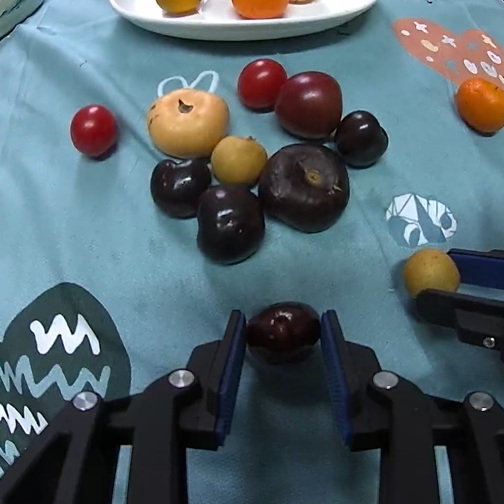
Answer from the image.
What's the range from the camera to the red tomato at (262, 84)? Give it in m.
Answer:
0.173 metres
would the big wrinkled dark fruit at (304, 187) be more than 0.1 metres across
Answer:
No
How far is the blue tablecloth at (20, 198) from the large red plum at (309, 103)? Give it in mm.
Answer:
186 millimetres
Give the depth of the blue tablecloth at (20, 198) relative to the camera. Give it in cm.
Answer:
15.4 centimetres
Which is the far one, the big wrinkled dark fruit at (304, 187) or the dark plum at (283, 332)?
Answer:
The big wrinkled dark fruit
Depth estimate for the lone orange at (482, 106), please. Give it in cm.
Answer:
18.3 centimetres
